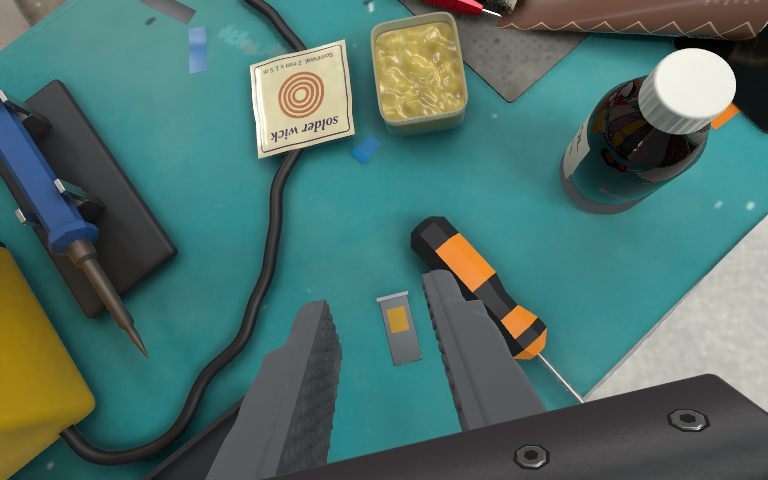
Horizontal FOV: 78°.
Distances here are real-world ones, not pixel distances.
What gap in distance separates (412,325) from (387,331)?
0.013 metres

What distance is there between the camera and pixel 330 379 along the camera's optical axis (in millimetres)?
154

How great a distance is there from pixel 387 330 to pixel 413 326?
1.3 centimetres

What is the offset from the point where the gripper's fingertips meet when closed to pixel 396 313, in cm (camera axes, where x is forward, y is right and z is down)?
(6.1, 0.7, 0.9)

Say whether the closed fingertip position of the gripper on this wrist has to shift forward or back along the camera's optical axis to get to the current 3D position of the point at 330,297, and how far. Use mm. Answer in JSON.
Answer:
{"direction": "forward", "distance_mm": 67}

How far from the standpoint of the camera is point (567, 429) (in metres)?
0.066

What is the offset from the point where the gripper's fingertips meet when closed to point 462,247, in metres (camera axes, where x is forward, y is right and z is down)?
(0.045, 0.039, -0.025)

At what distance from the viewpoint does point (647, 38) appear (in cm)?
26.0

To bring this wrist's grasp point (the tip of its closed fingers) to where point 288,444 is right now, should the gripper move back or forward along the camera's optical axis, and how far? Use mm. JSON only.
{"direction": "back", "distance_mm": 82}

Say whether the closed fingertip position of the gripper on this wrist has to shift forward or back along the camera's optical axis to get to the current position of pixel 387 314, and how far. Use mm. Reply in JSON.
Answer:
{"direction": "forward", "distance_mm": 61}

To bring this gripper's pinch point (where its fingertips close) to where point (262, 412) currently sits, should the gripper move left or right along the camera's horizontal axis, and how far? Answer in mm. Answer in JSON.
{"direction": "left", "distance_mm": 27}

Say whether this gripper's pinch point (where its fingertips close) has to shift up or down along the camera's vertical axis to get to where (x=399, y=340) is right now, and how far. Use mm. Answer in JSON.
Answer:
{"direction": "down", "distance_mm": 22}

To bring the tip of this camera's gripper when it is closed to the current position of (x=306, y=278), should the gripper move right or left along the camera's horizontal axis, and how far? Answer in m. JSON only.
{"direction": "left", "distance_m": 0.040}

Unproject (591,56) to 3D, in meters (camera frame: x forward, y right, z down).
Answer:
(0.261, 0.114, -0.101)

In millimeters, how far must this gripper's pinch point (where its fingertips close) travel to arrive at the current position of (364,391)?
74

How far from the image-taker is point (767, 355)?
0.726 ft

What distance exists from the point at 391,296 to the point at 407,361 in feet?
0.110

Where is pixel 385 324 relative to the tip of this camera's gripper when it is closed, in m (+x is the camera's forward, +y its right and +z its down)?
(0.060, 0.002, 0.015)

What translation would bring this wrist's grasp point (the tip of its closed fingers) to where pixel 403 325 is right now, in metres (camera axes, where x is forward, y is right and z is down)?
(0.059, 0.011, 0.015)

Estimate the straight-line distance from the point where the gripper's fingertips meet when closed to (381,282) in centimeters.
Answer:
6.6
